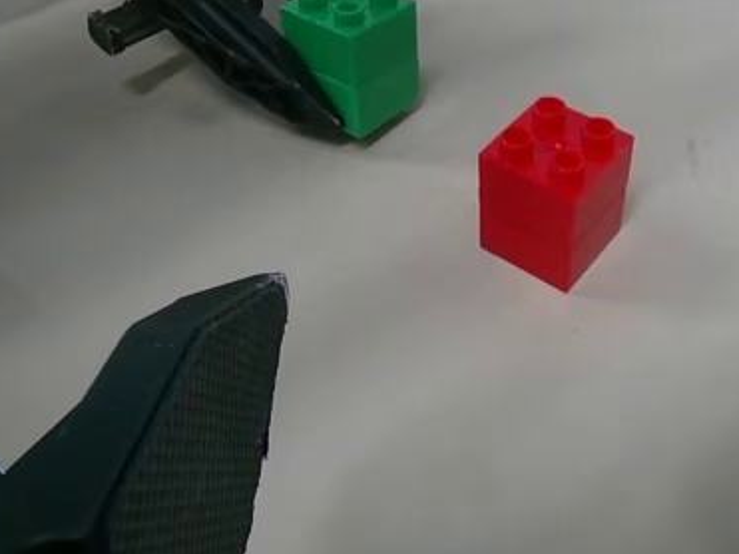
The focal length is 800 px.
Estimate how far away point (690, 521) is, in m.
0.17
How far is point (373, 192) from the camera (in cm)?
24.3
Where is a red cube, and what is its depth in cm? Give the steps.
Location: (552, 190)
Edges: (511, 262), (590, 116)
Size in pixels = √((590 - 511)² + (262 - 116)²) = 166 px
Real size ≈ 4.5 cm
Distance = focal length × real size / size in pixels = 800 × 4.5 / 166 = 21.7 cm
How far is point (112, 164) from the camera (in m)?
0.25
